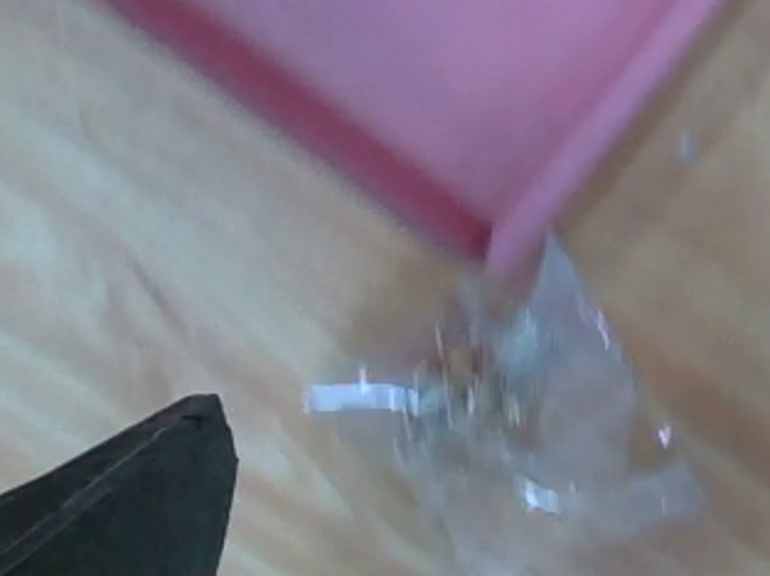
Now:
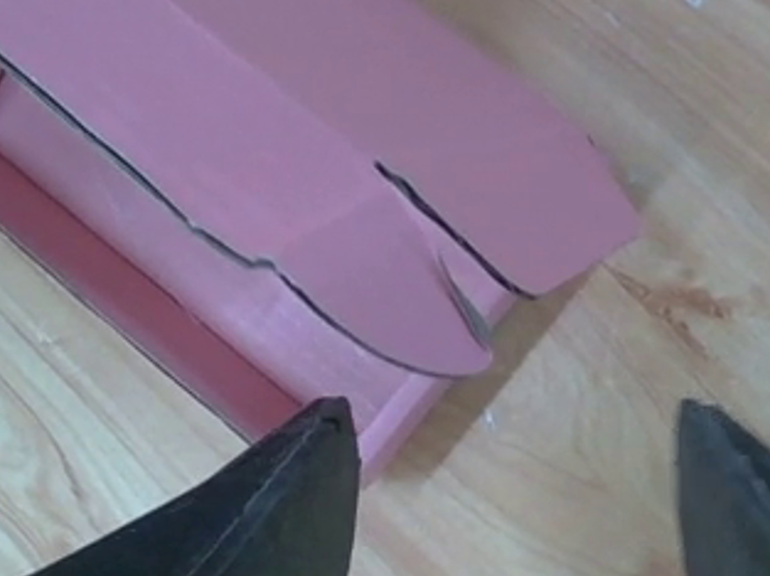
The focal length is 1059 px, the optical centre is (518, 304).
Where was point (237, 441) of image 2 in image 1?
[366, 215]
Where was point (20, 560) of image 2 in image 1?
[99, 404]
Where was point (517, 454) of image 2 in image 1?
[722, 183]
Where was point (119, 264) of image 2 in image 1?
[174, 5]
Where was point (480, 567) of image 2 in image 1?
[688, 321]
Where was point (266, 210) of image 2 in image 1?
moved
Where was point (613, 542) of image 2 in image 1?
out of view
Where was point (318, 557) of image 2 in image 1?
on the gripper
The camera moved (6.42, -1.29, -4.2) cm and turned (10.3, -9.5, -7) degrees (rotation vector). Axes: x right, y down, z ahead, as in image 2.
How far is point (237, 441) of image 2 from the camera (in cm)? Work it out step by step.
Match in image 1: (366, 215)
Lens distortion: small
With the camera's turn undone = (366, 215) rotated by (-10.3, 9.5, 7) degrees = (543, 399)
Disparity in x = 543 − 237 = 306 px
Pixels from centre = 543 − 518 = 25 px
Depth = (focal length × move right − pixels from centre × move ahead) ÷ disparity = (1059 × 6.42 − 25 × (-4.2)) ÷ 306 = (6798.78 − (-105)) ÷ 306 = 6903.78 ÷ 306 = 22.6 cm
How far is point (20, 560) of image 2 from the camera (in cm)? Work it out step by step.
Match in image 1: (99, 404)
Lens distortion: small
With the camera's turn undone = (99, 404) rotated by (-10.3, 9.5, 7) degrees = (262, 550)
Disparity in x = 262 − 20 = 242 px
Pixels from centre = 262 − 518 = -256 px
Depth = (focal length × move right − pixels from centre × move ahead) ÷ disparity = (1059 × 6.42 − (-256) × (-4.2)) ÷ 242 = (6798.78 − 1075.2) ÷ 242 = 5723.58 ÷ 242 = 23.7 cm
